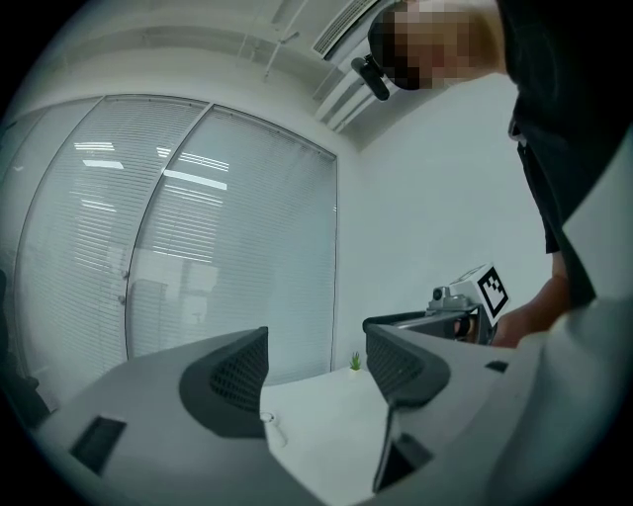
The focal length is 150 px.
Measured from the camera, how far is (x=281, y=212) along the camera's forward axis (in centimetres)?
85.5

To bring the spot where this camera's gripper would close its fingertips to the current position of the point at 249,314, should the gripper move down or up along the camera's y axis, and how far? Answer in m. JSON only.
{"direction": "down", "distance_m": 0.254}

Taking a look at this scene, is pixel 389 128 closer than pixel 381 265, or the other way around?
pixel 381 265

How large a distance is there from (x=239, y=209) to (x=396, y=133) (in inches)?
55.85

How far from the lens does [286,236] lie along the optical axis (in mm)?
844

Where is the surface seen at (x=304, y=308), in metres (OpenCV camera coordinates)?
(-0.073, 0.323, 0.820)

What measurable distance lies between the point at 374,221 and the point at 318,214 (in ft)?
1.430

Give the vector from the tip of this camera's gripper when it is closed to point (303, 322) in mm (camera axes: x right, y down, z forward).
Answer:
(-87, 347, 691)

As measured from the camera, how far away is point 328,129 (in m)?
1.220

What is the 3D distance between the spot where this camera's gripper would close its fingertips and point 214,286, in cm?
70.5

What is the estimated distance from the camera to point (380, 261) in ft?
3.198

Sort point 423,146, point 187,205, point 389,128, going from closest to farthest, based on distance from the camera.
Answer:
point 187,205
point 423,146
point 389,128

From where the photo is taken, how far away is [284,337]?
731 mm

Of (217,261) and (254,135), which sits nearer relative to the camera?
(217,261)

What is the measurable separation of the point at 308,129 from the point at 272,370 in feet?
5.745

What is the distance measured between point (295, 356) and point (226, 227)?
0.788 metres

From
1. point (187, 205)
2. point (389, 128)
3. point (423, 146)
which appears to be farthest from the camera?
point (389, 128)

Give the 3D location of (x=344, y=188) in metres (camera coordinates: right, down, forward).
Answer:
(0.226, -0.526, 1.149)

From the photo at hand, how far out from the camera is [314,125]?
112.7 cm

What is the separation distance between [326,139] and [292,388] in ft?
5.938

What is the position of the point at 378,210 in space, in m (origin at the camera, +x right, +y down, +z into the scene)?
(0.471, -0.320, 1.075)

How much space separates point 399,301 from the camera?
798 mm

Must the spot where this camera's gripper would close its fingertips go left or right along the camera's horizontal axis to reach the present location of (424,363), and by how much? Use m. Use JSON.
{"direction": "right", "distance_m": 0.031}

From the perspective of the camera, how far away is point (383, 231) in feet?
3.285

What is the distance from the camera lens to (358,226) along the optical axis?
113.9cm

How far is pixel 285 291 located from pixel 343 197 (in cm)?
82.0

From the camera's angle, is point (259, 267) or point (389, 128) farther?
point (389, 128)
